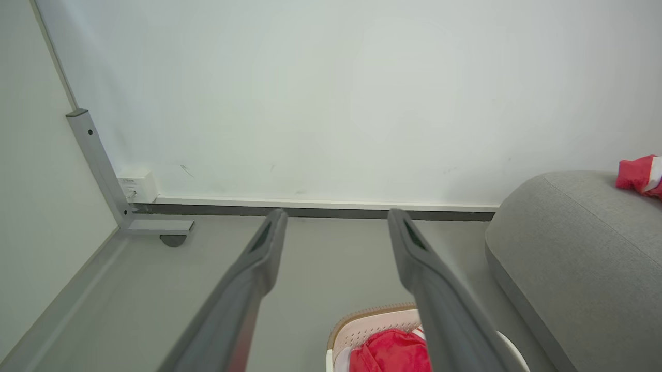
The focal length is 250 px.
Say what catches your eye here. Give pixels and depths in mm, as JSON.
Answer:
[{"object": "basket", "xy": [372, 321], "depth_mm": 462}]

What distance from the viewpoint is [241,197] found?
83.1cm

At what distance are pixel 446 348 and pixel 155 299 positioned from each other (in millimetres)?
726

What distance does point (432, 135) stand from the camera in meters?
0.750

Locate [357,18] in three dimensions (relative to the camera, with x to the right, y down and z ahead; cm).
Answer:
(6.0, -41.7, 57.6)

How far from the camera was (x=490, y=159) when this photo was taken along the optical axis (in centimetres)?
80.7

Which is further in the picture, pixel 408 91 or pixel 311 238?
pixel 311 238

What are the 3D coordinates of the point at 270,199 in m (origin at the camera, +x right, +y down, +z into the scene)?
(-0.205, 0.008, 0.842)

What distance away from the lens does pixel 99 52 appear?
0.574 m

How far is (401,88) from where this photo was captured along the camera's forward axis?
670 mm

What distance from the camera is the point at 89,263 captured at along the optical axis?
57.5cm

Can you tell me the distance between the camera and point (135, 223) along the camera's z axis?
2.250ft

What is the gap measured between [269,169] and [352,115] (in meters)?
0.298

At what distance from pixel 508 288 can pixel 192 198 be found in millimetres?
942

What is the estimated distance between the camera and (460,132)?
0.748 meters

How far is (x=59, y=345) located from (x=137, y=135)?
52.8 centimetres

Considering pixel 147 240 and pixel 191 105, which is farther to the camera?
pixel 147 240
